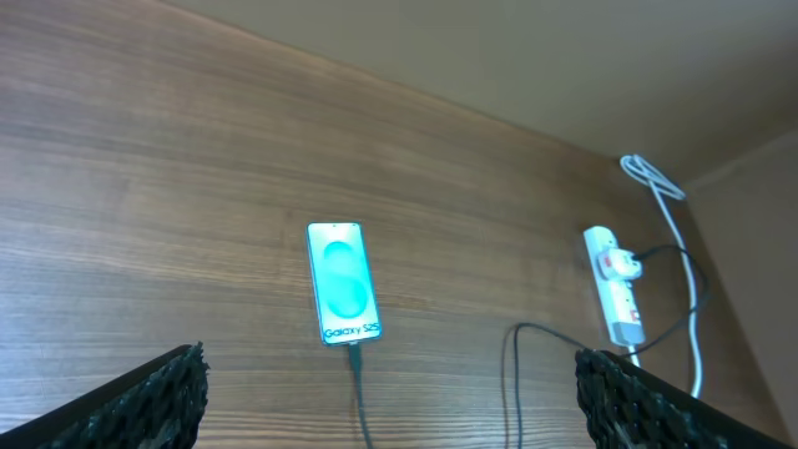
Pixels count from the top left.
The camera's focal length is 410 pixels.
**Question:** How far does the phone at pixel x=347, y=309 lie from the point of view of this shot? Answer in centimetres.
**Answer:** 45.4

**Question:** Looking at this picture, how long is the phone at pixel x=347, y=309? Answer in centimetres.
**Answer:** 14.1

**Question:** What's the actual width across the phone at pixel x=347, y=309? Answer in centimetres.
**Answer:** 6.8

